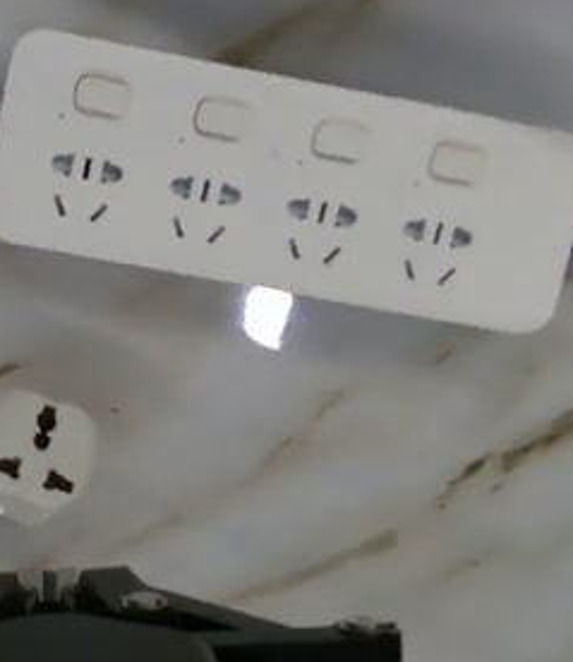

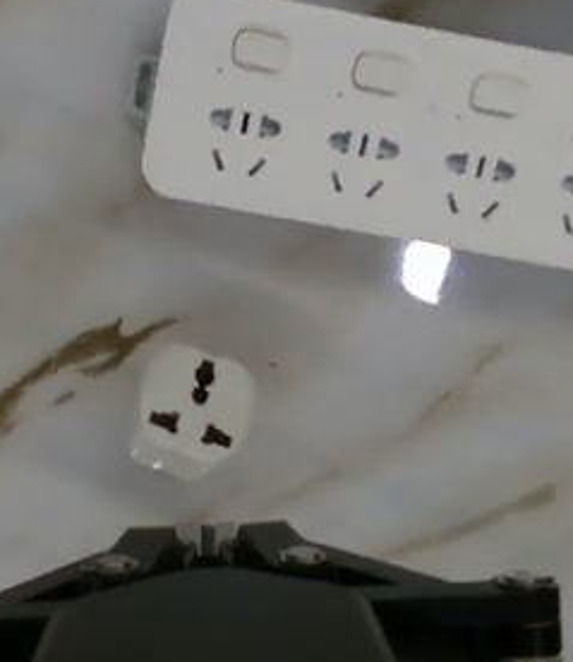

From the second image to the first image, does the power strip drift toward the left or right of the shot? Left.
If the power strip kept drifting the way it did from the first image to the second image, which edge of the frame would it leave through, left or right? Right.
